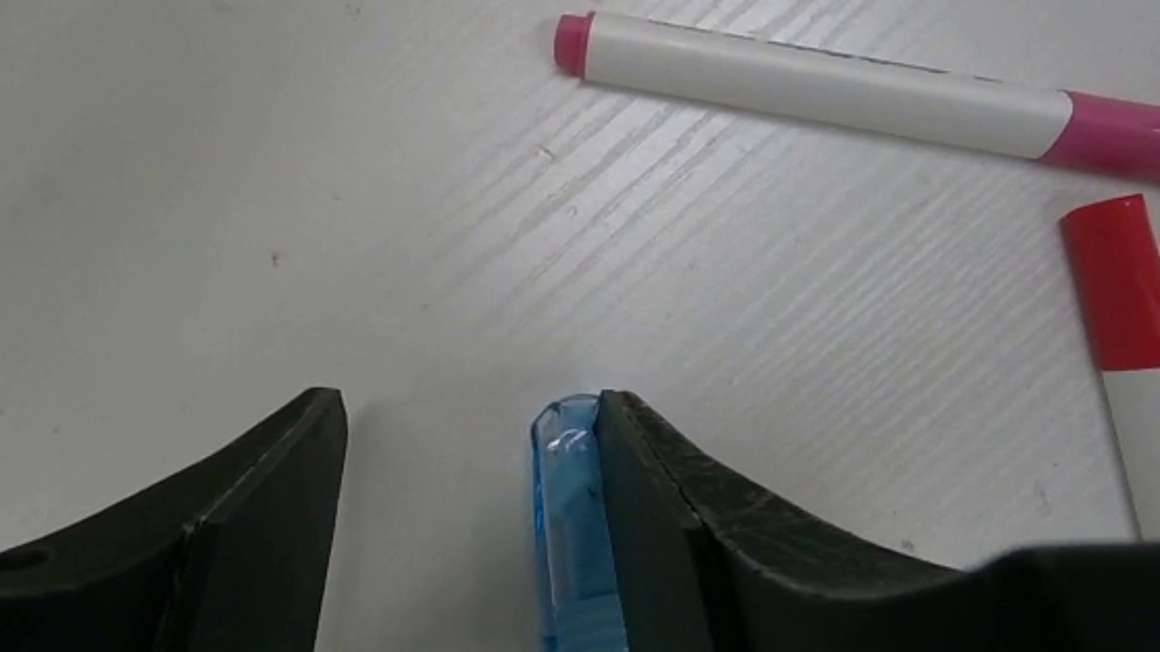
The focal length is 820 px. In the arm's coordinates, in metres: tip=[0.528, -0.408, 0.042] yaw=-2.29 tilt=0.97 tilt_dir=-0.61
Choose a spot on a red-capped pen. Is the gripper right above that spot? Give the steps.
Red-capped pen: at (1119, 286)
Where the gripper would land: (484, 403)
Gap right in the image ≈ 0.115 m
Gap up in the image ≈ 0.020 m
Image right, in the arm's axes = (cos(yaw), sin(yaw)) = (cos(-2.29), sin(-2.29)) = (-0.659, -0.752)
Image up, in the arm's axes = (-sin(yaw), cos(yaw)) = (0.752, -0.659)
Move = gap right * image right + gap up * image up = 0.115 * (-0.659, -0.752) + 0.020 * (0.752, -0.659) = (-0.061, -0.100) m
New position = tip + move = (0.528, -0.408) + (-0.061, -0.100) = (0.467, -0.508) m
Length of the move = sqrt((-0.061)^2 + (-0.100)^2) = 0.117 m
Lined up (within 0.02 m)? 0.117 >= 0.02, so no
